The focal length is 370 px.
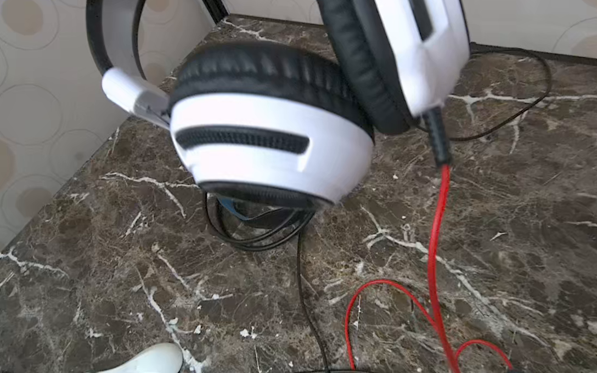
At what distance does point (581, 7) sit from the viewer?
447mm

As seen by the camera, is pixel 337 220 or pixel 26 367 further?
pixel 26 367

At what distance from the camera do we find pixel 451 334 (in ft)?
1.140

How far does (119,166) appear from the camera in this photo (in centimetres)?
68.5

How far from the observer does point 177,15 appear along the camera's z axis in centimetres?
85.1

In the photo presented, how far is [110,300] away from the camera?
524 mm

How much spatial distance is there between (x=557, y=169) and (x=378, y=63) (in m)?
0.369

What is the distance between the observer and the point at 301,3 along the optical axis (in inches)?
29.03

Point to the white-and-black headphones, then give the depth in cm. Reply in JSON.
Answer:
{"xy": [270, 142], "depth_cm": 14.4}

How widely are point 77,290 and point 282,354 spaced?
1.116ft

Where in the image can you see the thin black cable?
[304, 309]

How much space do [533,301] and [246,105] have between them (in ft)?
1.101

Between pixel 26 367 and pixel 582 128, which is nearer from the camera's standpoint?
pixel 582 128

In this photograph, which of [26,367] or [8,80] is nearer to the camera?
[26,367]

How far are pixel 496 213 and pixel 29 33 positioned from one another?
0.781 m

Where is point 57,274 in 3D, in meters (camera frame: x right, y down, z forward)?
(-0.364, 0.125, 0.591)

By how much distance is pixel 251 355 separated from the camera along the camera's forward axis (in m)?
0.409

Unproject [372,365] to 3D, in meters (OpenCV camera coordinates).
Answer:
(0.074, 0.163, 0.359)

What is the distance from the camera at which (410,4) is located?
0.422 ft
